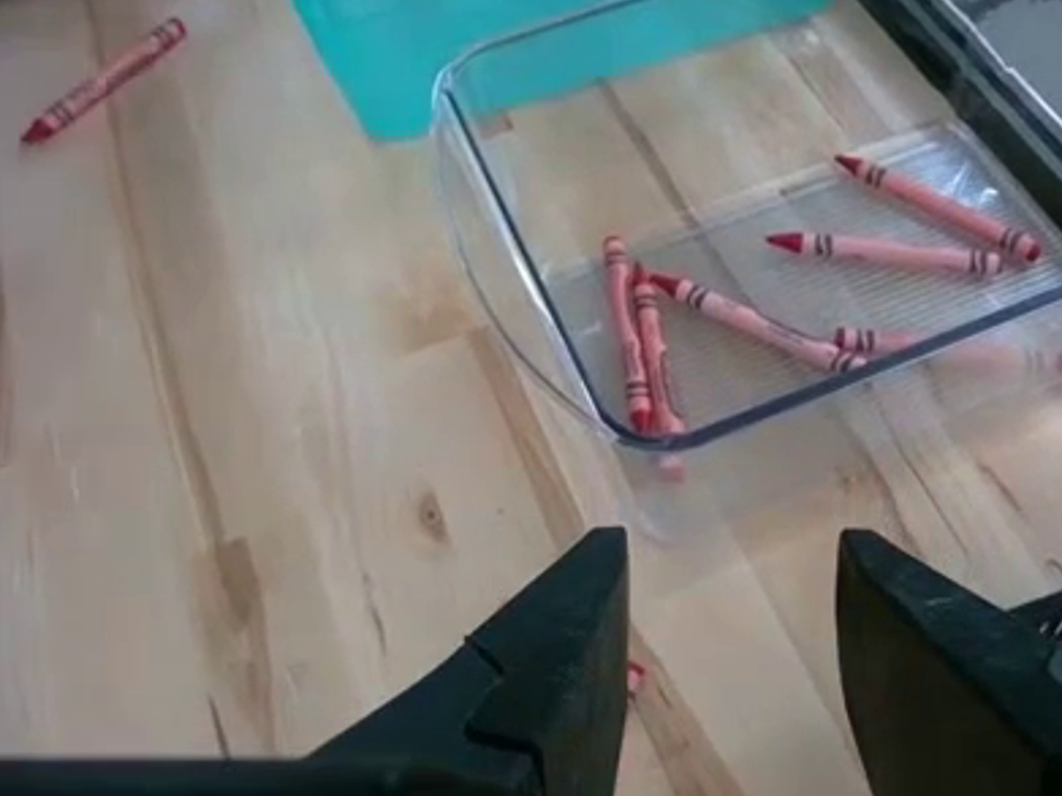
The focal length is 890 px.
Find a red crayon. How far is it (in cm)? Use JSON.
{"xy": [137, 58], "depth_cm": 41.7}
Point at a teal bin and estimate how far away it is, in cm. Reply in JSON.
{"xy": [433, 4], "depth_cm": 35.0}
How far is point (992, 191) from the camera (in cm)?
37.1
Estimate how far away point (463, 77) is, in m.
0.380
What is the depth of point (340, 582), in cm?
29.5
